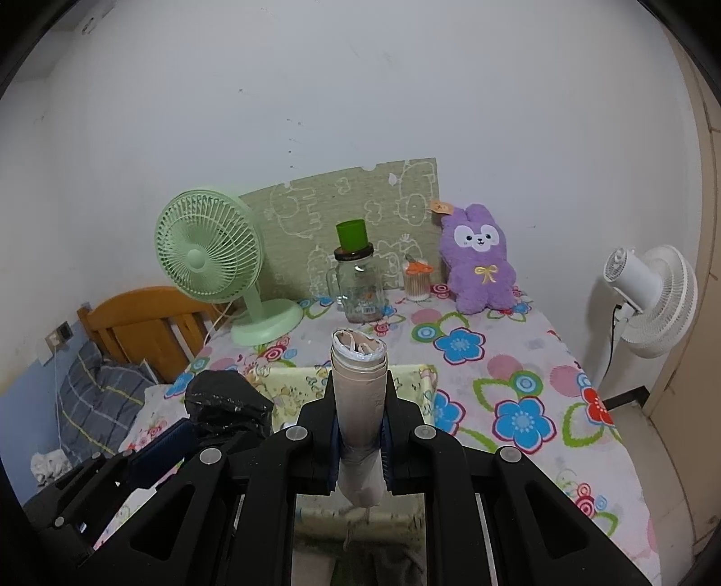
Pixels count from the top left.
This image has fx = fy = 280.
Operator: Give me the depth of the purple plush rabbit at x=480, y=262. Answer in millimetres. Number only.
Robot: 465
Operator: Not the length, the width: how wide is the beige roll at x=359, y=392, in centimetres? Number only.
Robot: 1.5
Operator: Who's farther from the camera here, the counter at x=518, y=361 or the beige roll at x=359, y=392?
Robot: counter
